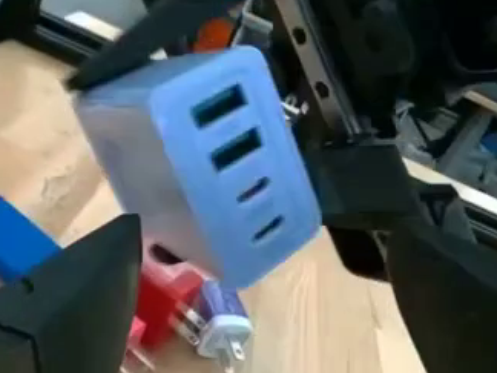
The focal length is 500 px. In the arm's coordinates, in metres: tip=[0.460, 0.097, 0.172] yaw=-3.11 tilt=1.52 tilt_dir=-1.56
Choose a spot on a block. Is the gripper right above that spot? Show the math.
Block: pixel (204, 169)
Going straight down, the gripper lands at: (262, 232)
Offset right in the picture ≈ -0.018 m
Offset up in the picture ≈ -0.006 m, ignoring height (the point only appears above the landing spot because of the viewpoint)
Picture right, in the arm's axes = (cos(yaw), sin(yaw)) = (cos(-3.11), sin(-3.11)) = (-1.000, -0.032)
Picture up, in the arm's axes = (-sin(yaw), cos(yaw)) = (0.032, -1.000)
Move = offset right · picture right + offset up · picture up = -0.018 · (-1.000, -0.032) + (-0.006) · (0.032, -1.000) = (0.018, 0.007) m
Target = tip + move = (0.460, 0.097) + (0.018, 0.007) = (0.478, 0.104) m
Length of the move = √(0.018² + 0.007²) = 0.019 m
Lined up (within 0.02 m)? 0.019 < 0.02, so yes
